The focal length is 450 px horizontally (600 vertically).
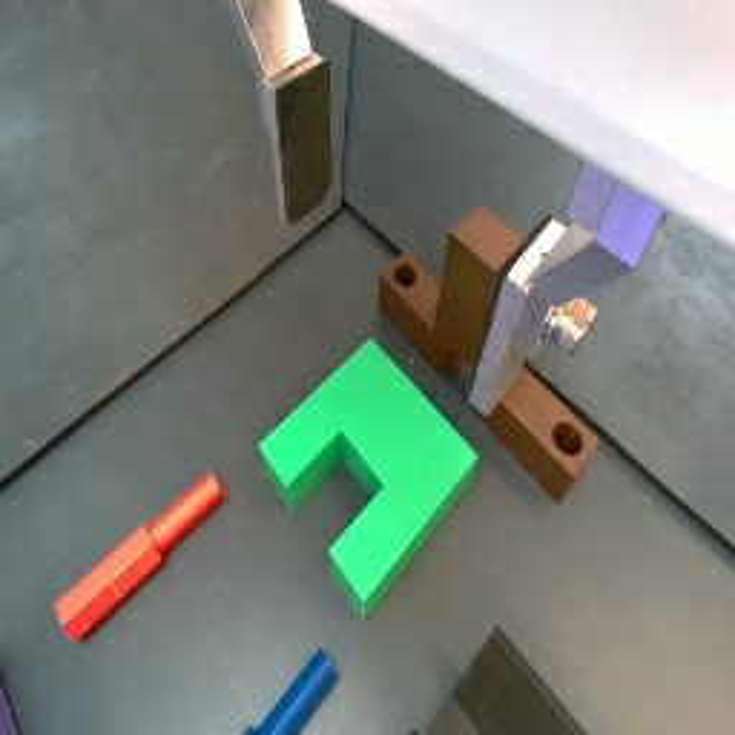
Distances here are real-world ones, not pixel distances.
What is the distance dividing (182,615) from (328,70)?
0.24 m

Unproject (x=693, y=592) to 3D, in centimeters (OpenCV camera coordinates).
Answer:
(20.6, 10.3, 27.5)

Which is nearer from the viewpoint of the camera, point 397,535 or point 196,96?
point 397,535

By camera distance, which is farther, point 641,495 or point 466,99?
point 466,99

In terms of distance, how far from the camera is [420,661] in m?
0.26

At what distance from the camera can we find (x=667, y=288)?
298 mm

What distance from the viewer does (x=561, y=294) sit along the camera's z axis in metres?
0.10

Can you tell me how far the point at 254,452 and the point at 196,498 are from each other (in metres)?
0.05

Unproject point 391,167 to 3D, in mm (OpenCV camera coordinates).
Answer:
(30, -138, 408)

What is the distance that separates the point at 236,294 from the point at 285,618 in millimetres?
209

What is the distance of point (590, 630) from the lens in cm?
26.5

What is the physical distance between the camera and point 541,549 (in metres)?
0.29

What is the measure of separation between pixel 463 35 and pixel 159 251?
0.32 m

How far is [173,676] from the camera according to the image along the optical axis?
10.00 inches

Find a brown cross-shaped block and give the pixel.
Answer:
(475, 317)

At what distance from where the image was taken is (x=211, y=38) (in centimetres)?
35.7

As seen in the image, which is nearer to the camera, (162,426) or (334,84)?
(162,426)

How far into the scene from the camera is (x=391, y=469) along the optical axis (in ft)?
0.92
